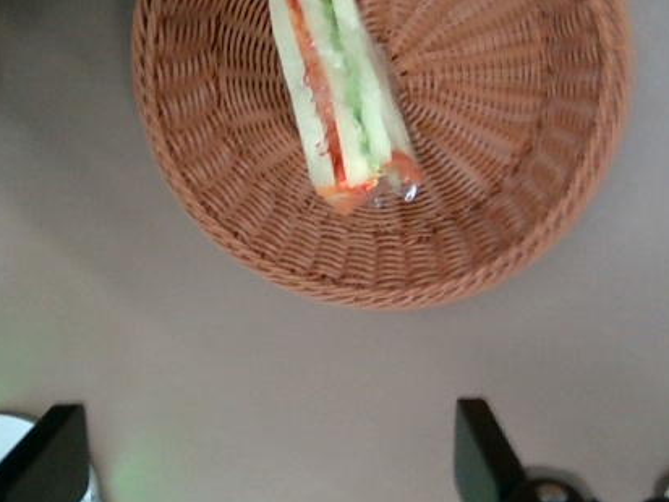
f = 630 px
The forward distance from the fingertips along the tool axis to the sandwich is 19.6 cm.
The three-part move needed to put the fingertips on the basket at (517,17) is 11.4 cm right, 12.8 cm up and 25.5 cm forward.
I need to move sideways to line up with the sandwich, and the move is 0.3 cm right.
